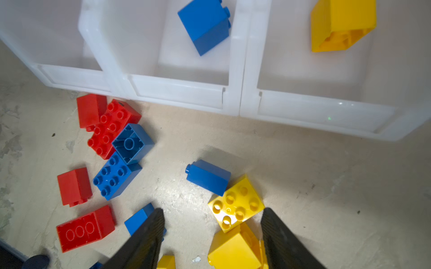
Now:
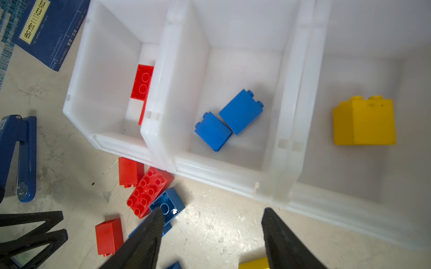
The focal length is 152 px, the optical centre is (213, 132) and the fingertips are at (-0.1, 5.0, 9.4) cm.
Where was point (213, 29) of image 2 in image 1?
out of view
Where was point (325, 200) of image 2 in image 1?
[301, 97]
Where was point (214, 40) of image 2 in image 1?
out of view
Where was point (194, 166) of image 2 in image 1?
[155, 83]
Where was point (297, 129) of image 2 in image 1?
out of view
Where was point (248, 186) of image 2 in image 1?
[215, 97]
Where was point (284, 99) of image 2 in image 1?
out of view
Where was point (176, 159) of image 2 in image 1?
[134, 77]
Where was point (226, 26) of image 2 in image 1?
out of view
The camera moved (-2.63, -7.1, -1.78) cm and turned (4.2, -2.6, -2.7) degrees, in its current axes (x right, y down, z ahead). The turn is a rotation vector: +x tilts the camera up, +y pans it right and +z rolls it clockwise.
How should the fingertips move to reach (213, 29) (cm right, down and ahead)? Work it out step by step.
In image 1: out of view, so can't triangulate
Estimated depth: about 18.2 cm
Right of the camera: about 0.1 cm
Down from the camera: about -11.6 cm
From the fingertips = (right, down, depth) - fingertips = (0.1, -11.6, 18.2) - (-0.1, 5.0, 9.4) = (0.2, -16.6, 8.8) cm
Between the fingers? no
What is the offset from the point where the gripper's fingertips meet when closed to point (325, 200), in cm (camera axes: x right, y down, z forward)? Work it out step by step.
In image 1: (301, 97)
Lens distortion: small
Corrected for the turn = (301, 97) rotated by (-4.2, 2.6, 2.7) degrees = (311, 112)
Disparity in y = 112 - 200 = -88 px
Pixels from centre = 112 - 132 = -20 px
Depth = (focal length * move down - pixels from centre * move ahead) / disparity = (152 * (-7.1) - (-20) * (-1.78)) / (-88) = (-1079.2 - 35.6) / (-88) = -1114.8 / (-88) = 12.7 cm
Right of the camera: about 9.4 cm
Down from the camera: about 5.3 cm
From the fingertips = (right, down, depth) - fingertips = (9.4, 5.3, 12.7) - (-0.1, 5.0, 9.4) = (9.5, 0.3, 3.3) cm
Between the fingers? no
